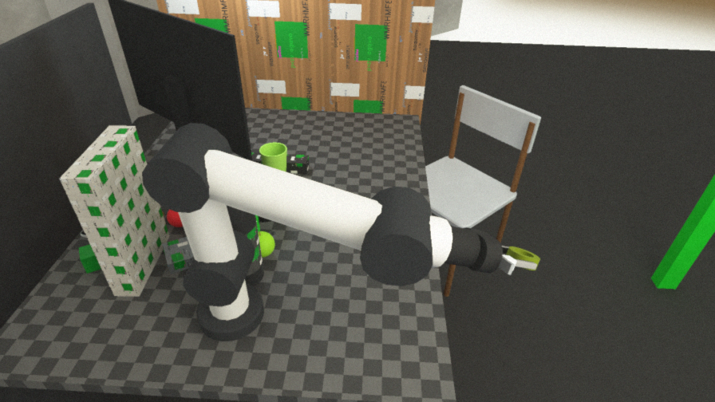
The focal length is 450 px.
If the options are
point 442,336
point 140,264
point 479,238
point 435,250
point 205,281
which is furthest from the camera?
point 140,264

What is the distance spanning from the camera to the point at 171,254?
103.3cm

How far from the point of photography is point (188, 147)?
0.667 metres

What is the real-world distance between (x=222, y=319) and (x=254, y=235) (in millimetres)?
177

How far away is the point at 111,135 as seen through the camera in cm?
90.2

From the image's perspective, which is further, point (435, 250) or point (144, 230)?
point (144, 230)

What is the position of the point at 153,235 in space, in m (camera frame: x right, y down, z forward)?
(-0.473, 0.081, 1.034)

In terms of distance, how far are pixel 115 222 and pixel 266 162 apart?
0.460 m

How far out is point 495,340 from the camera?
1988 mm

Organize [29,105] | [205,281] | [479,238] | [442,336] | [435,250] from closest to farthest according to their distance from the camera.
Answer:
[435,250] → [479,238] → [205,281] → [442,336] → [29,105]

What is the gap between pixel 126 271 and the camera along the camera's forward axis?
3.027 feet

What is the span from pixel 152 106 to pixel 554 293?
197.0 cm

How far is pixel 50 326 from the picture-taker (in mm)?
905

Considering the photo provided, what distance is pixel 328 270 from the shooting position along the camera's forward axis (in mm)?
1044

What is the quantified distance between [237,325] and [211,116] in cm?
60.4

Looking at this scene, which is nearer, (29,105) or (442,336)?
(442,336)

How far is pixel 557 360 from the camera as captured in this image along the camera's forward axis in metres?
1.915

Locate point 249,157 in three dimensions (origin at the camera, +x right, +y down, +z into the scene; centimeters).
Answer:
(-28.9, -11.6, 119.2)

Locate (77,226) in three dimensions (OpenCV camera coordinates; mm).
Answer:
(-938, 87, 1490)

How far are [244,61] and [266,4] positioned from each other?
22.2cm

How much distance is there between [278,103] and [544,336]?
1545 millimetres

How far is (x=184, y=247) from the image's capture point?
1.051 m

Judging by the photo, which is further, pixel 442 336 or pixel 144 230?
pixel 144 230
